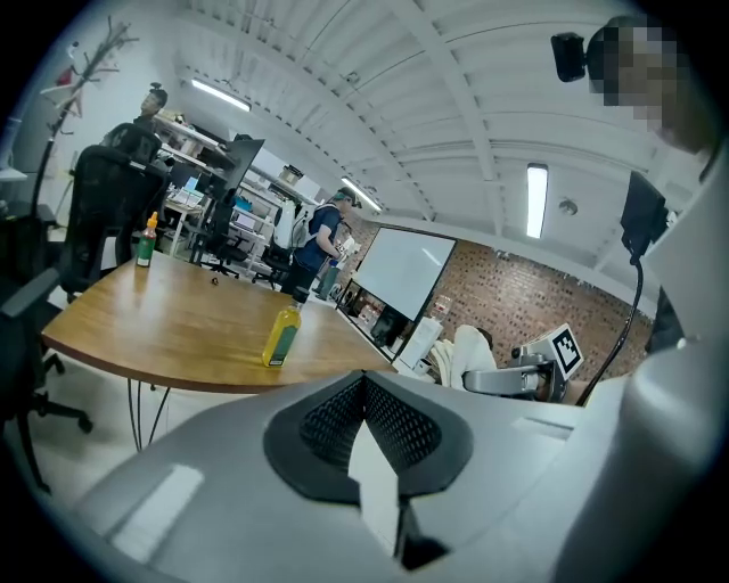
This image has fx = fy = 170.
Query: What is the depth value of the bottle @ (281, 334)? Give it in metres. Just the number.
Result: 0.348
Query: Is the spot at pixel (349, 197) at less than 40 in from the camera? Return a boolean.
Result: False
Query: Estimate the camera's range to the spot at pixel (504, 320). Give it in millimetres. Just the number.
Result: 2242
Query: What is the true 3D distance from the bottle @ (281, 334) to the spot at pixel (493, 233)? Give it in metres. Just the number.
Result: 3.650
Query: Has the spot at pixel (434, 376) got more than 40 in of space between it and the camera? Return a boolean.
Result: True
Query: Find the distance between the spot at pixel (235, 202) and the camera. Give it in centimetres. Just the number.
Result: 202.0
